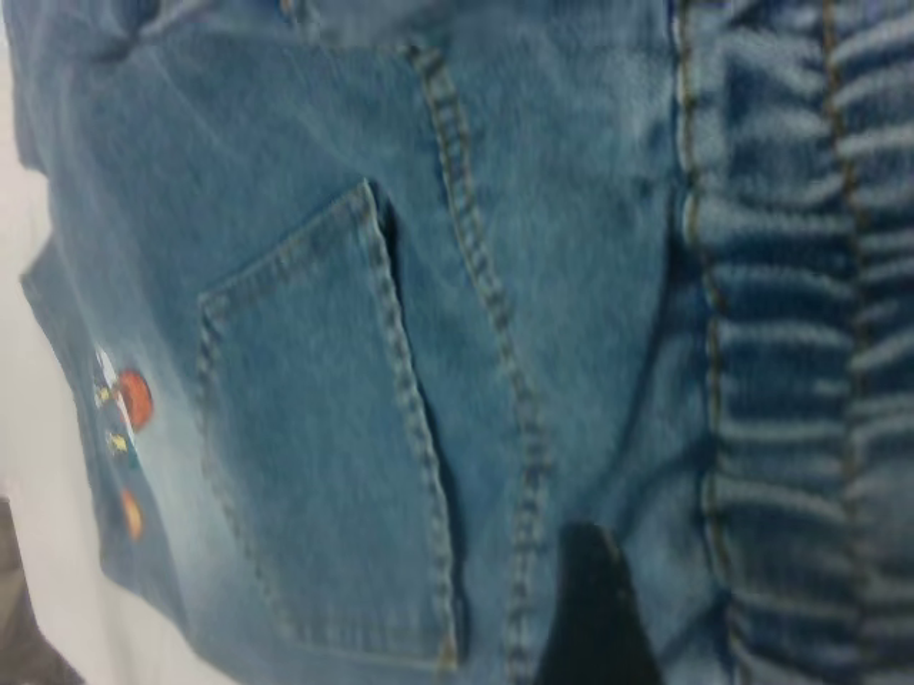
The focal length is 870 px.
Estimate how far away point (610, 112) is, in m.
0.15
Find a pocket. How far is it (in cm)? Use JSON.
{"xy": [324, 470], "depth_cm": 25.4}
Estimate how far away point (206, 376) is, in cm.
29.7
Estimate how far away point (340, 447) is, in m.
0.24
